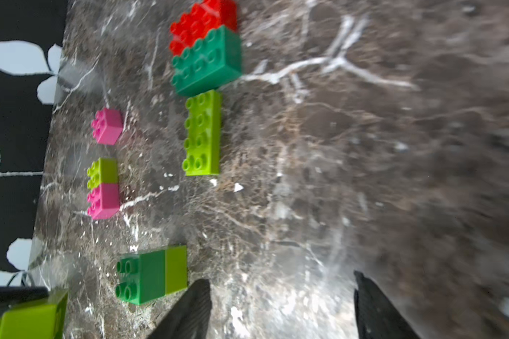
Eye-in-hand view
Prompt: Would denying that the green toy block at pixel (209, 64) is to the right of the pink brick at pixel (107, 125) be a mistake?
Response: yes

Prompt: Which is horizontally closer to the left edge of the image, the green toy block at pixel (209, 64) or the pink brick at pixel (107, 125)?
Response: the pink brick

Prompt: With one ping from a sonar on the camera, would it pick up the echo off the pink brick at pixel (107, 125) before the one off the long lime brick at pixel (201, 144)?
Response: no

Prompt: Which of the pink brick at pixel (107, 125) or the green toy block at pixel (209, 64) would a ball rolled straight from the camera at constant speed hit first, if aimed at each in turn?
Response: the green toy block

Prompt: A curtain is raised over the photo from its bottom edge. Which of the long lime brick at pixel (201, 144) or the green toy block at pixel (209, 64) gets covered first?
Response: the long lime brick

